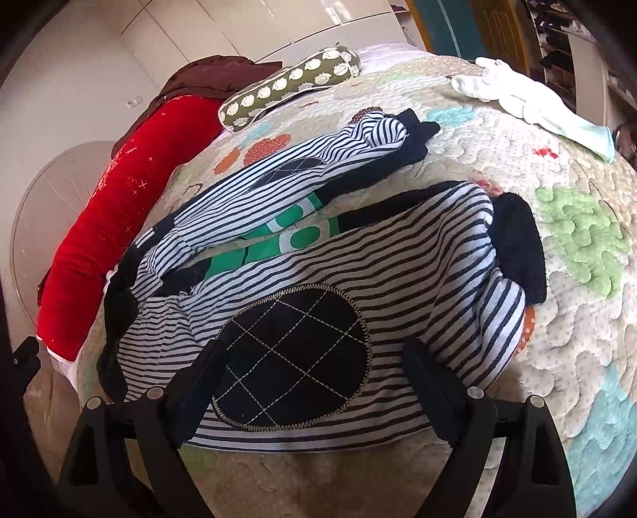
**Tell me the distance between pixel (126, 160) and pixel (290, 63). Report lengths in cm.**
~168.5 centimetres

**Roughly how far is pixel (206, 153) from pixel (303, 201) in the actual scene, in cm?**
~55.5 centimetres

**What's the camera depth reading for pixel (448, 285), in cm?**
~9.9 centimetres

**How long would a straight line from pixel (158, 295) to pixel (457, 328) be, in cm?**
~27.5 centimetres

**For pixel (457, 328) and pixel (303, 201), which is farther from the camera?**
pixel (303, 201)

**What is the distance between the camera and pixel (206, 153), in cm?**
~57.1 centimetres

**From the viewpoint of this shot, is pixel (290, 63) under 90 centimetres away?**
nope

